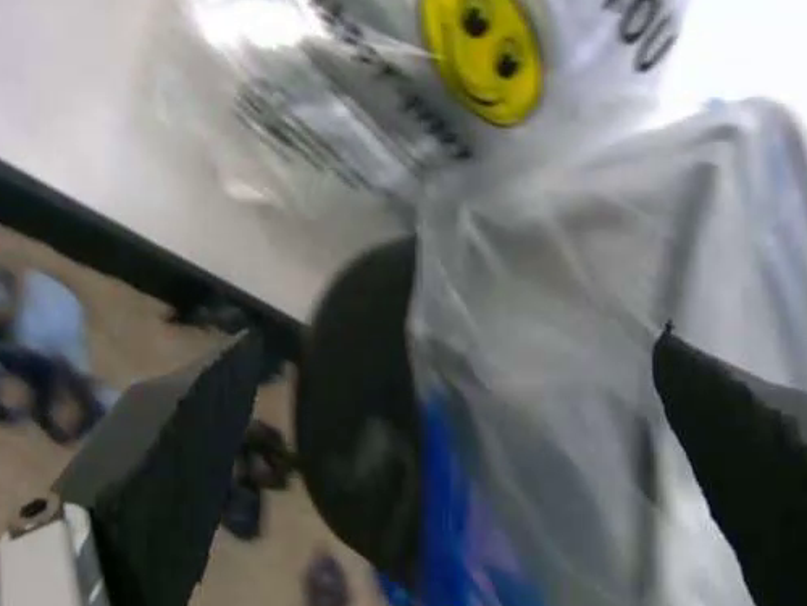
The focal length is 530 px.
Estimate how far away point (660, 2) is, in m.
0.365
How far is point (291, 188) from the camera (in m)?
0.381
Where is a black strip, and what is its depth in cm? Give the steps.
Pixel: (15, 199)
Opposite edges: (81, 263), (105, 217)
Size in pixels = sqrt((105 - 81)^2 + (263 - 217)^2) = 52 px
Physical size: about 4.5 cm
Depth = focal length * physical size / size in pixels = 530 * 4.5 / 52 = 45.9 cm
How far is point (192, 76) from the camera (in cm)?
33.9
